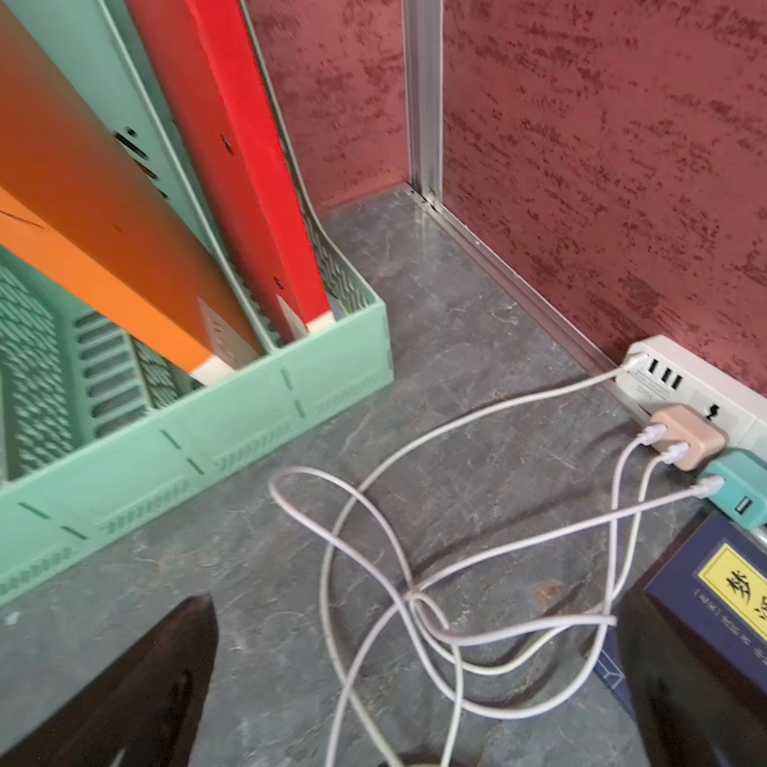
From the fingertips, the distance to the plug at pixel <757, 493> comes to 27.9 cm.
